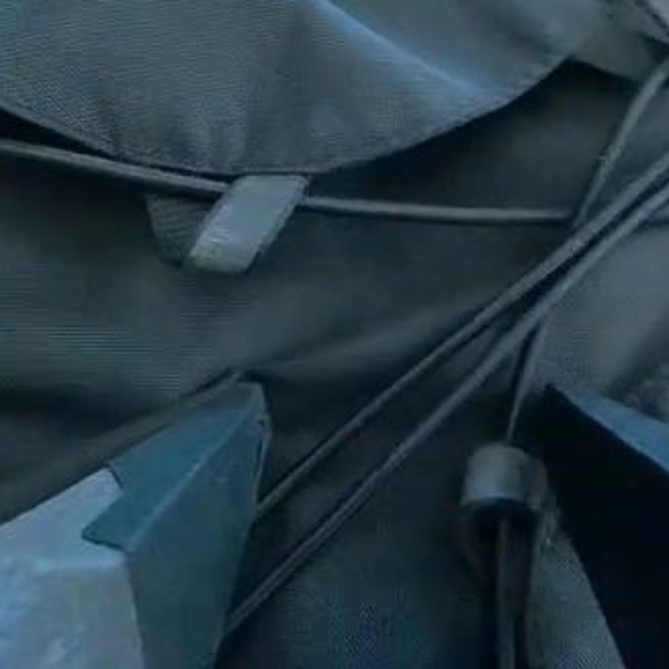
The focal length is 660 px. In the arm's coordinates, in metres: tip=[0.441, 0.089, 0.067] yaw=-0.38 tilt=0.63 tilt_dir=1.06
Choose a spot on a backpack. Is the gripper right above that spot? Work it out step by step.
Backpack: pixel (187, 211)
Going straight down, the gripper lands at: (404, 417)
Error right in the picture ≈ -0.037 m
Error up in the picture ≈ 0.031 m
Picture right, in the arm's axes = (cos(yaw), sin(yaw)) = (cos(-0.38), sin(-0.38)) = (0.929, -0.371)
Picture up, in the arm's axes = (-sin(yaw), cos(yaw)) = (0.371, 0.929)
Move = error right * picture right + error up * picture up = -0.037 * (0.929, -0.371) + 0.031 * (0.371, 0.929) = (-0.023, 0.043) m
Goal = tip + move = (0.441, 0.089) + (-0.023, 0.043) = (0.418, 0.132) m
Distance to move = sqrt((-0.023)^2 + 0.043^2) = 0.049 m
Lined up (within 0.02 m)? 0.049 >= 0.02, so no
